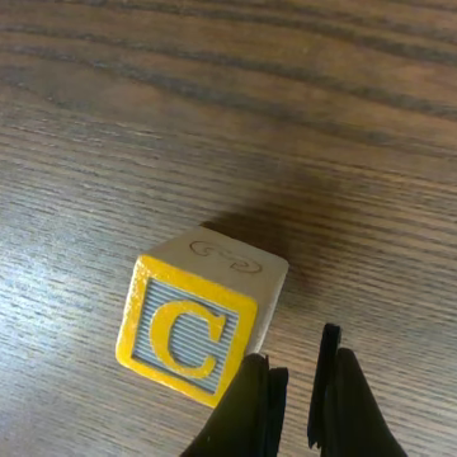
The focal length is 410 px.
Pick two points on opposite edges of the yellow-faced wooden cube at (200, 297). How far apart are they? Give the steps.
Actual span ≈ 4.0 cm
Opposite edges: (166, 385), (225, 237)
Span in pixels = √((225 - 166)² + (385 - 237)²) = 159 px
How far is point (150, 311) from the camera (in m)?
0.10
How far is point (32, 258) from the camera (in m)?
0.14
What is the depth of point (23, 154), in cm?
12.7
